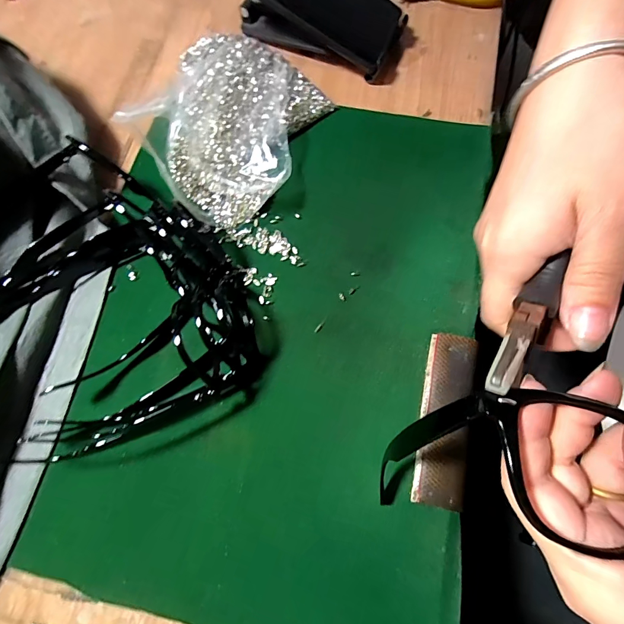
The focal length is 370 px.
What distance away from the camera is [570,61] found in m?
0.138

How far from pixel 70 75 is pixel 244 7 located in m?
0.188

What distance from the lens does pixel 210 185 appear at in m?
0.324

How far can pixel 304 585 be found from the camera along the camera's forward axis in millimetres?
241

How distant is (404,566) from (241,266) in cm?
24.5

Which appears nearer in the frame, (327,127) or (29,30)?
(327,127)

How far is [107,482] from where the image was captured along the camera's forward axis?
0.260 meters

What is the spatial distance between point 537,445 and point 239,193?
0.278 metres

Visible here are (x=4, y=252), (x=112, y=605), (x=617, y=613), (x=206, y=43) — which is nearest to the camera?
(x=617, y=613)

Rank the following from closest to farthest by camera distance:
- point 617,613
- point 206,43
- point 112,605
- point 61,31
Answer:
point 617,613 → point 112,605 → point 206,43 → point 61,31

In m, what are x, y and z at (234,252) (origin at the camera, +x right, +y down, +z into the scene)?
(-0.065, -0.049, 0.309)

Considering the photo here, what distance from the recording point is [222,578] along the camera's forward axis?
242 mm

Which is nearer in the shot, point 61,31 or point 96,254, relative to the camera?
point 96,254

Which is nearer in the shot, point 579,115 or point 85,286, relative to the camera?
point 579,115

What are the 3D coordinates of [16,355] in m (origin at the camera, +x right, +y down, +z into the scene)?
(-0.216, 0.032, 0.270)

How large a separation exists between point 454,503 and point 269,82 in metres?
0.365

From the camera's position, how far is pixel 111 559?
0.248 meters

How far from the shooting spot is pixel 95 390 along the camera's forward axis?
11.03 inches

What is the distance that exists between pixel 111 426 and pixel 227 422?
3.11 inches

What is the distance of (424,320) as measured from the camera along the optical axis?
0.937 ft

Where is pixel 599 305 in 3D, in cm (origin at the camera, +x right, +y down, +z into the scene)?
(11.1, -0.2, 14.2)

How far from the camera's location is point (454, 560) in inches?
9.36

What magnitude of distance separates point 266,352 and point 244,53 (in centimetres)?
26.7
